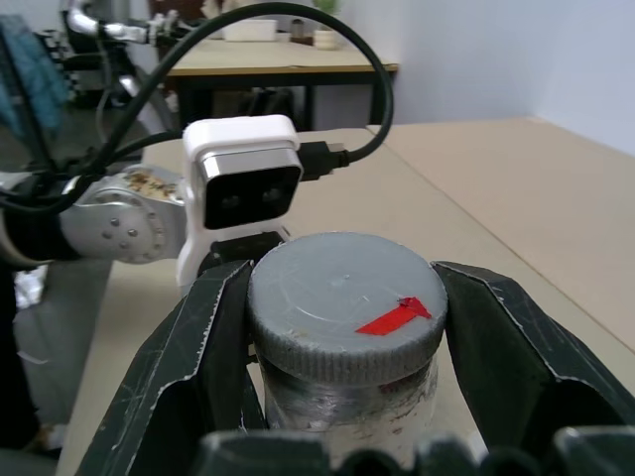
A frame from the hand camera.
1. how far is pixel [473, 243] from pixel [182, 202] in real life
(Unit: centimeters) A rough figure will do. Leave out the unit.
31
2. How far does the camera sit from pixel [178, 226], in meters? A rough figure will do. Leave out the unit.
0.25
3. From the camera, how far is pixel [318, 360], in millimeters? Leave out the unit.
75
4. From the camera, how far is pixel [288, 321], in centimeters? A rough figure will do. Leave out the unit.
8
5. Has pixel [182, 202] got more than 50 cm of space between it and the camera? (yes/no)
no
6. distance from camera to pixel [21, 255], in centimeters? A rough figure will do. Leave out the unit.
26
